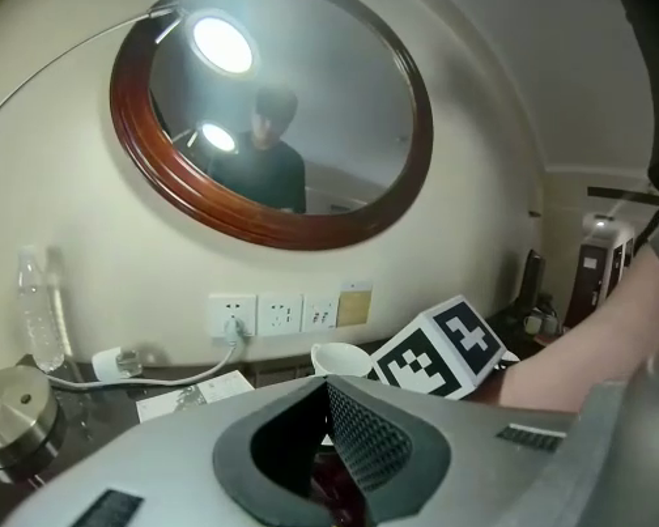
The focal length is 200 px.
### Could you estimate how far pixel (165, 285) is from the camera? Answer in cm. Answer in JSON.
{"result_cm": 28.5}

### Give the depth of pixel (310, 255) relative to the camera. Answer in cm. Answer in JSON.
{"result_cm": 41.5}

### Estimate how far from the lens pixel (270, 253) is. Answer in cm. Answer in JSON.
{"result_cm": 37.2}

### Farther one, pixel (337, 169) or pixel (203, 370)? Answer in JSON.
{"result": "pixel (337, 169)"}

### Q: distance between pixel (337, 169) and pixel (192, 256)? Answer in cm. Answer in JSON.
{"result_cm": 33.4}

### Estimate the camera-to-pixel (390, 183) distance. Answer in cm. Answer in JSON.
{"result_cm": 47.8}

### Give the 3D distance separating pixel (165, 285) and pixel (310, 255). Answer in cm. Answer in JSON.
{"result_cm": 28.4}

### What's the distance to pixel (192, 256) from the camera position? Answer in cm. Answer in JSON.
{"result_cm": 30.4}

